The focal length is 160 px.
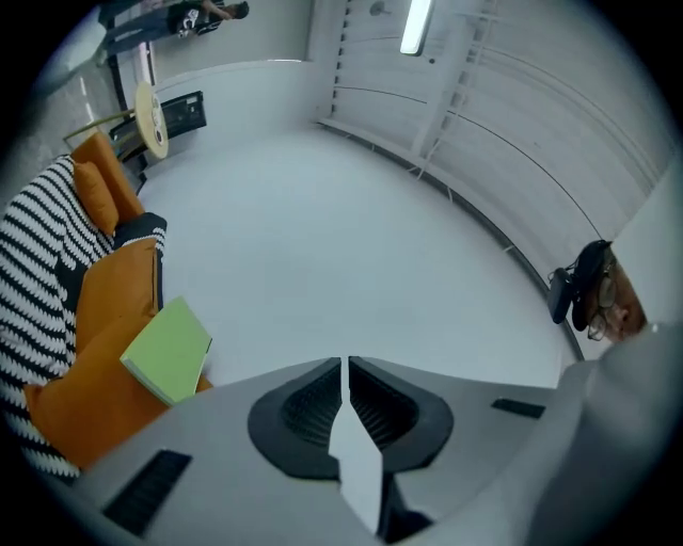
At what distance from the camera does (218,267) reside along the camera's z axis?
0.60 m

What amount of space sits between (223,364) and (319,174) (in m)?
1.28

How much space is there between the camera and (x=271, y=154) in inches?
49.84

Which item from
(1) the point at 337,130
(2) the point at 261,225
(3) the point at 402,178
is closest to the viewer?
(2) the point at 261,225

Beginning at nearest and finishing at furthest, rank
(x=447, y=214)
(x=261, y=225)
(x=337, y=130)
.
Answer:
(x=261, y=225), (x=447, y=214), (x=337, y=130)

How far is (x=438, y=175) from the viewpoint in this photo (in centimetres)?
113.5

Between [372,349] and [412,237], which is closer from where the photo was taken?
[372,349]

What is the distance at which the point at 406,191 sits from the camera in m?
1.12

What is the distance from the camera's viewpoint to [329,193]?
3.177ft

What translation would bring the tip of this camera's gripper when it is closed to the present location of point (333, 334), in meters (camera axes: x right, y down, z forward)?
(-0.041, 0.148, 0.409)

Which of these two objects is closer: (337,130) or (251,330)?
(251,330)

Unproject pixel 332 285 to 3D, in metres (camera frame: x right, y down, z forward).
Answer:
(-0.042, 0.042, 0.618)

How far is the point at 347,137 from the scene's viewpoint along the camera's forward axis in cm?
178.7

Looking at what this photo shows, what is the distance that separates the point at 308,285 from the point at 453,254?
2.587ft

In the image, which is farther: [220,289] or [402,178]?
[402,178]

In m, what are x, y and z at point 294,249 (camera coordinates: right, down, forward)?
(-0.220, -0.113, 0.696)

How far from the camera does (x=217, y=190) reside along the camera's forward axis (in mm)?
897

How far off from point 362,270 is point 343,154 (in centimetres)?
141.3

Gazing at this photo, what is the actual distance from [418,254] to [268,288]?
708 millimetres

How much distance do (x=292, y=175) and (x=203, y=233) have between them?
0.74 m

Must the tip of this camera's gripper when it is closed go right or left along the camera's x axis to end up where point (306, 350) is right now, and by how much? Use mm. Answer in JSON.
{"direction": "left", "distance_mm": 125}

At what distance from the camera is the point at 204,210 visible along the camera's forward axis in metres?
0.77

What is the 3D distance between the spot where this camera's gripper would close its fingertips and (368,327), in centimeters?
45.7

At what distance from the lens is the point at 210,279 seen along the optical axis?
1.849 feet

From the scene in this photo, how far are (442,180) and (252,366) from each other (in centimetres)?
171.3

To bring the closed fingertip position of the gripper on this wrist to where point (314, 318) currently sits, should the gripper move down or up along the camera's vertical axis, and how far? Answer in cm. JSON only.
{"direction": "down", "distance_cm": 10.0}

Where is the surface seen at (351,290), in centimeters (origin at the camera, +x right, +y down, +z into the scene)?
(3.2, 6.3, 61.3)
